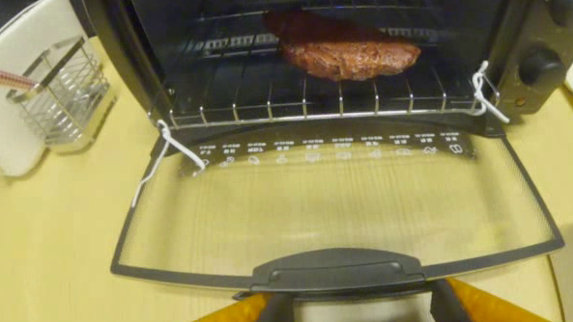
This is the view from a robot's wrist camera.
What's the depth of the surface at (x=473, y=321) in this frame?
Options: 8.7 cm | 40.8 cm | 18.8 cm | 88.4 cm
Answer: 8.7 cm
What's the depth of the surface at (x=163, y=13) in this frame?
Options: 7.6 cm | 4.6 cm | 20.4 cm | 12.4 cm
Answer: 20.4 cm
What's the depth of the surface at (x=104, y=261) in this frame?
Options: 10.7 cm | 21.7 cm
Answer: 21.7 cm
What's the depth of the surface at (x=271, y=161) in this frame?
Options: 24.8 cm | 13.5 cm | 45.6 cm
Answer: 24.8 cm
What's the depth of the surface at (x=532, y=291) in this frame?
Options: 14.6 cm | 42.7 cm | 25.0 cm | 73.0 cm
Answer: 14.6 cm
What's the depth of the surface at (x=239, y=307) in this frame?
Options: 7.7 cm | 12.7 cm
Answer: 12.7 cm
